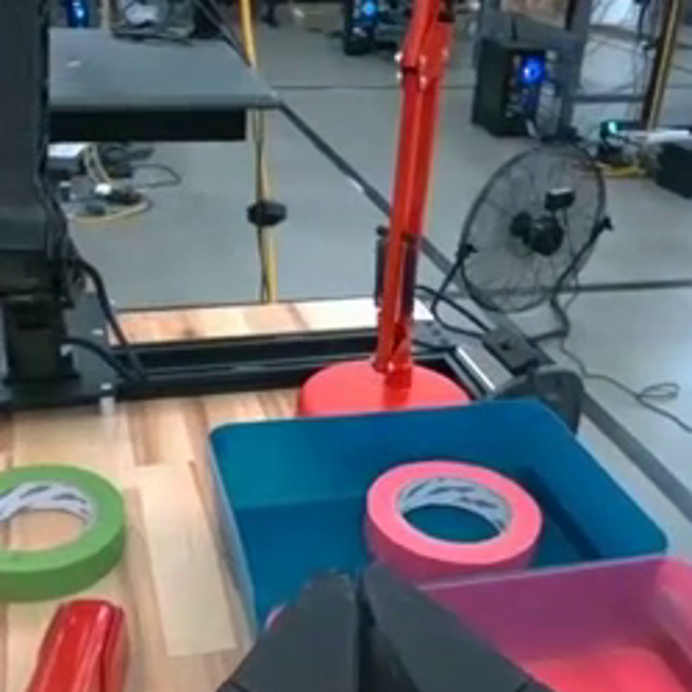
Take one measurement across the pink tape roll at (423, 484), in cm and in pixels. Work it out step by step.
Physical span: about 11.7 cm
Edges: (368, 521), (540, 521)
Span in pixels = 540 - 368 = 172 px
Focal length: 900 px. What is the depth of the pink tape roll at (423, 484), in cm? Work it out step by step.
Depth = focal length * physical span / span in pixels = 900 * 11.7 / 172 = 61.2 cm
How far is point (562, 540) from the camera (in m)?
0.628
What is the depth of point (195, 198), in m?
3.889
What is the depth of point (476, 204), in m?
2.719
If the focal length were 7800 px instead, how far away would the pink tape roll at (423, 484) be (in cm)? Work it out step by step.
Depth = focal length * physical span / span in pixels = 7800 * 11.7 / 172 = 530.6 cm
